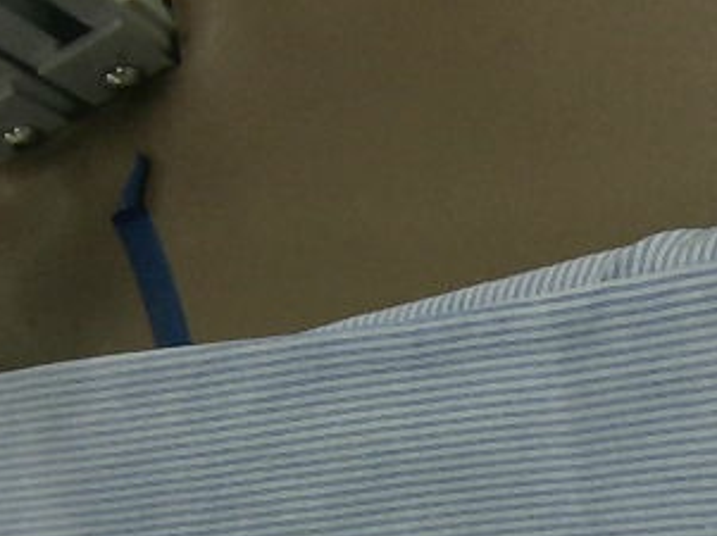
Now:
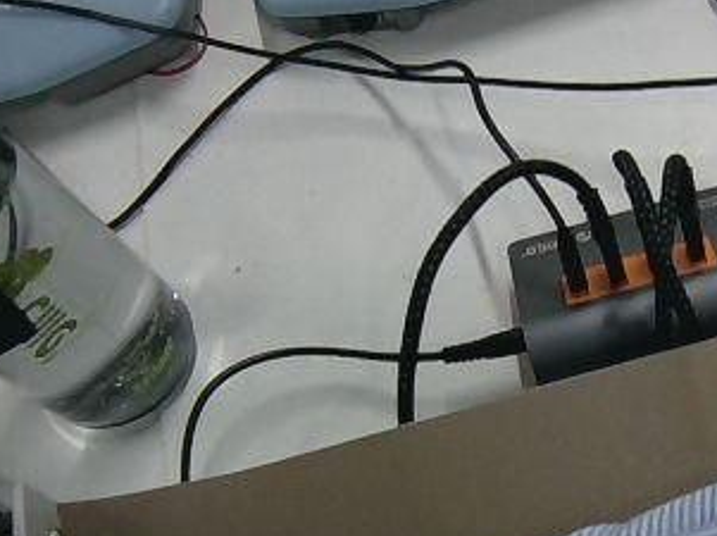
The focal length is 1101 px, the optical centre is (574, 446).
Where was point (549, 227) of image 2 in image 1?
out of view
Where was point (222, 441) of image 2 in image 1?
out of view
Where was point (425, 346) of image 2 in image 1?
out of view
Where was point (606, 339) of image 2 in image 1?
out of view
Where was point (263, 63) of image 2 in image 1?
out of view
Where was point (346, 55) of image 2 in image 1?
out of view
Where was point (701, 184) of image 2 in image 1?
out of view
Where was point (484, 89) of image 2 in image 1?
out of view
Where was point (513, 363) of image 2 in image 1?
out of view
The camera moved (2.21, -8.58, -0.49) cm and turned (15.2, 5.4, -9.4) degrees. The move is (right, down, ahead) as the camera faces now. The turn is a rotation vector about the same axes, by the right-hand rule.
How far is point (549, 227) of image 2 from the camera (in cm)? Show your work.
In image 1: out of view, so can't triangulate
Estimated depth ≈ 45.7 cm
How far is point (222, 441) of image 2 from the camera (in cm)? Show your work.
In image 1: out of view, so can't triangulate
Estimated depth ≈ 43.6 cm
